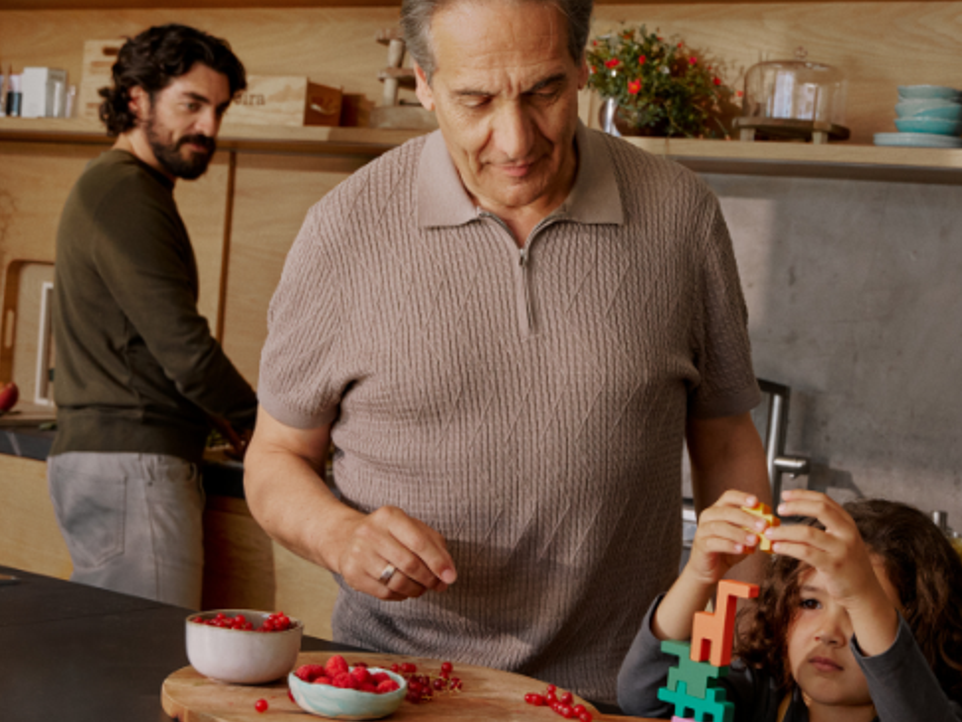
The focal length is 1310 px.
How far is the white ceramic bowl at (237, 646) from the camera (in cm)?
123.2
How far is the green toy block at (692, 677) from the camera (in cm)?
117.1
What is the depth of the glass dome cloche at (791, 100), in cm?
275.2
